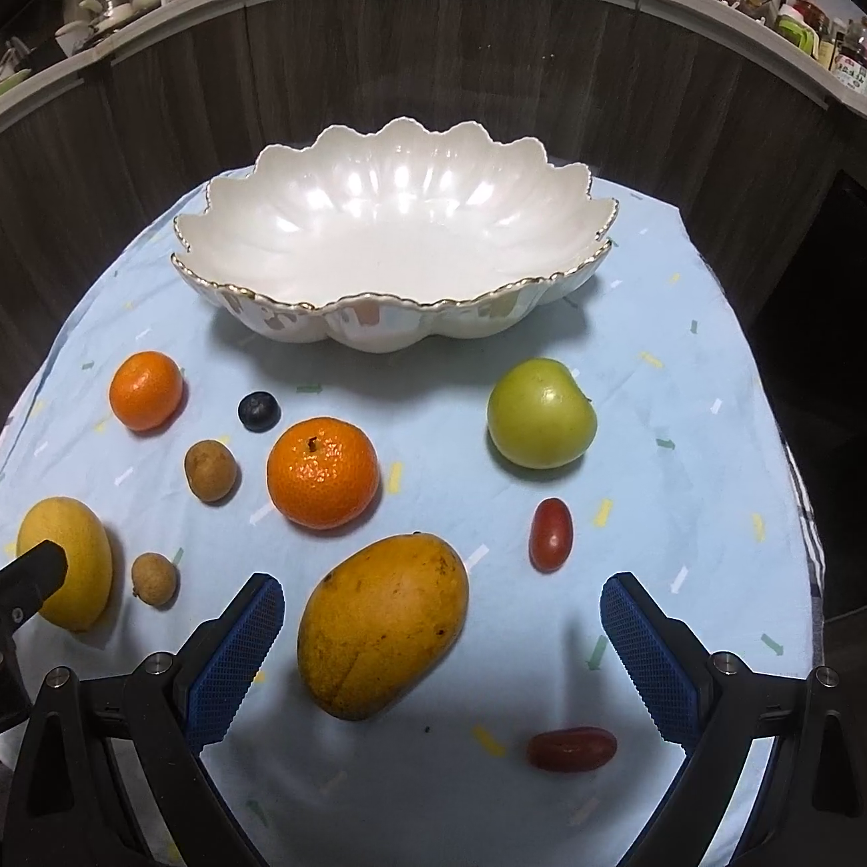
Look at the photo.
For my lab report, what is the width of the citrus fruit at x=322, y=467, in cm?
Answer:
About 4.5 centimeters, judging by the image.
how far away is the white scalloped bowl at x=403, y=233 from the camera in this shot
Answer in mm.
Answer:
277 millimeters, roughly.
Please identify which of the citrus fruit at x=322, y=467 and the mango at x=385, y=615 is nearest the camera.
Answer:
The mango, by the look of it.
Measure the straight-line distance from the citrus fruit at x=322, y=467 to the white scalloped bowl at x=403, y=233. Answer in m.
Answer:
roughly 0.216 meters
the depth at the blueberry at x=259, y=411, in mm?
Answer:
190 millimeters, roughly.
